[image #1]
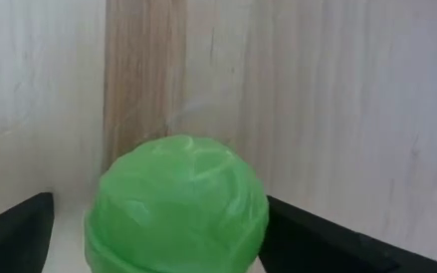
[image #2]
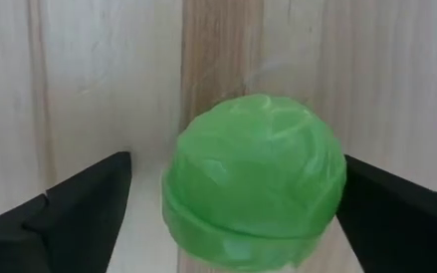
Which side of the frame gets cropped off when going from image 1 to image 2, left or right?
right
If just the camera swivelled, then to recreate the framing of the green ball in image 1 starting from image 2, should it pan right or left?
right
